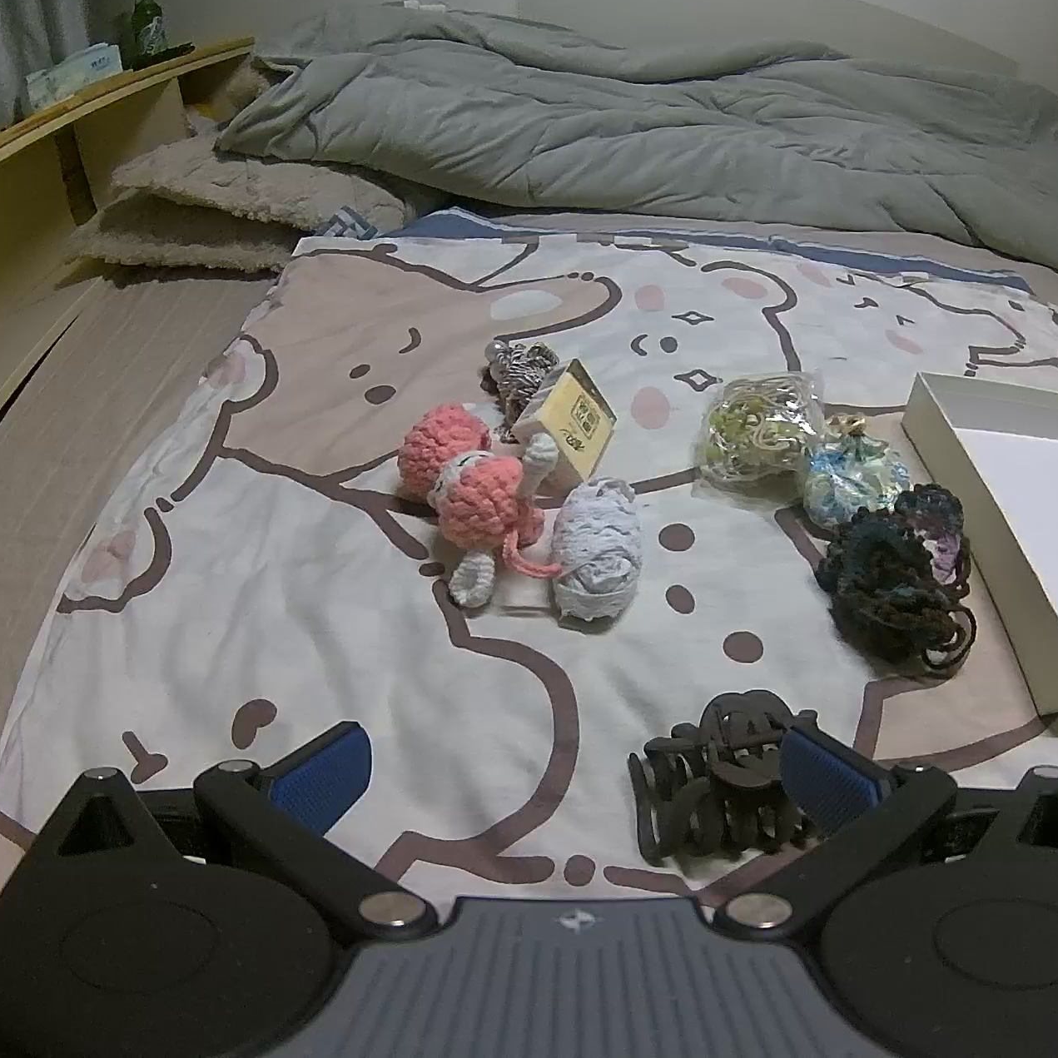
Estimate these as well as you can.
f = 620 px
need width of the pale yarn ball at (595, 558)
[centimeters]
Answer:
It measures about 4.8 cm.
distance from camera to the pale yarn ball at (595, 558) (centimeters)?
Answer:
Roughly 30.8 cm from the viewpoint.
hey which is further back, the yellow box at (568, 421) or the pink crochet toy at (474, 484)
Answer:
Farther: the yellow box
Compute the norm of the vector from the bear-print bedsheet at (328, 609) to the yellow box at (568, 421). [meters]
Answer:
0.179 m
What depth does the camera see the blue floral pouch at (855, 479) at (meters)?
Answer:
Close to 0.351 m.
